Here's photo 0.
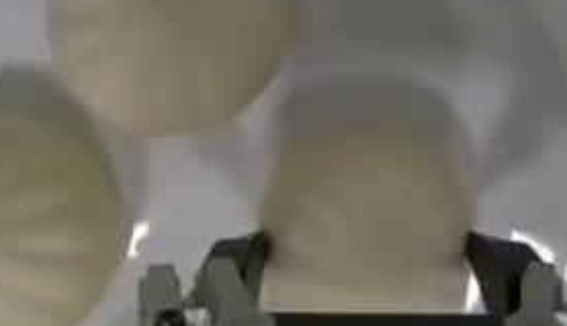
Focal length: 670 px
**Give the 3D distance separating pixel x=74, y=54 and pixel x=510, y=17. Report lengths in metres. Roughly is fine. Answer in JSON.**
{"result_m": 0.15}

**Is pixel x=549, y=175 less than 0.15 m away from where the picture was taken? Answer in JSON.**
{"result": false}

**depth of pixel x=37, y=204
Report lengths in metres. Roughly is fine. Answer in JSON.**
{"result_m": 0.23}

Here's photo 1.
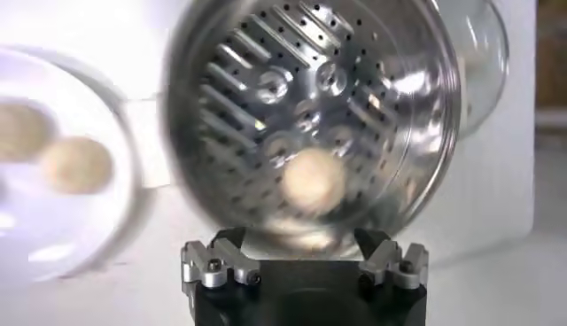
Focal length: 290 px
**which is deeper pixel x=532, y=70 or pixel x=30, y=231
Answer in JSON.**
{"result": "pixel x=532, y=70"}

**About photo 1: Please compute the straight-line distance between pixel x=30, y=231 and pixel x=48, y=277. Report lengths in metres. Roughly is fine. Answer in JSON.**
{"result_m": 0.08}

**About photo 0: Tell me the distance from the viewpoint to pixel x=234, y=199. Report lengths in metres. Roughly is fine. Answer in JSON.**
{"result_m": 0.26}

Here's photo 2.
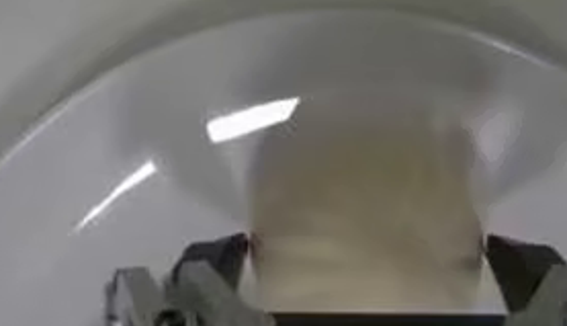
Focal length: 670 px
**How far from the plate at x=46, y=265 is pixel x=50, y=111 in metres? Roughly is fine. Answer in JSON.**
{"result_m": 0.05}

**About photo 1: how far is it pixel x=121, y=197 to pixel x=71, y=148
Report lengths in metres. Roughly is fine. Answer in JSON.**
{"result_m": 0.10}

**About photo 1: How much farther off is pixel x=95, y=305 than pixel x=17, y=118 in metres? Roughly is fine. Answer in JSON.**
{"result_m": 0.07}

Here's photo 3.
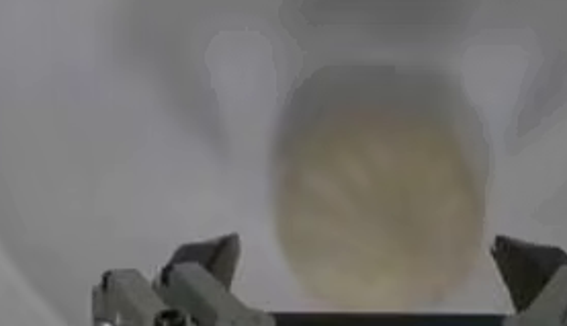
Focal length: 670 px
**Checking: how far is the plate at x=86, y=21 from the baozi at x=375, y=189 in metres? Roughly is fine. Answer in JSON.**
{"result_m": 0.13}

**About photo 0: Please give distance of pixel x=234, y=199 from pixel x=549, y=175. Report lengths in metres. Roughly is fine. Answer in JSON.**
{"result_m": 0.12}

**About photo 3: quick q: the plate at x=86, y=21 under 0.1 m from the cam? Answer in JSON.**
{"result": false}

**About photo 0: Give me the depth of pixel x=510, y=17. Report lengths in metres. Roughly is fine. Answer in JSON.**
{"result_m": 0.23}

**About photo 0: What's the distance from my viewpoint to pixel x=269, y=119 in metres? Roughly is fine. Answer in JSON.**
{"result_m": 0.25}

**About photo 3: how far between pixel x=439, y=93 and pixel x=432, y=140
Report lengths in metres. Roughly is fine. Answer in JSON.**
{"result_m": 0.02}

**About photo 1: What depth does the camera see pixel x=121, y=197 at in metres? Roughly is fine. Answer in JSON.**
{"result_m": 0.45}

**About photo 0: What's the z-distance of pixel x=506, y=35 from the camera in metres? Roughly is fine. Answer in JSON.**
{"result_m": 0.23}

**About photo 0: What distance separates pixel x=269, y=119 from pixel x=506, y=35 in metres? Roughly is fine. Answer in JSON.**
{"result_m": 0.09}

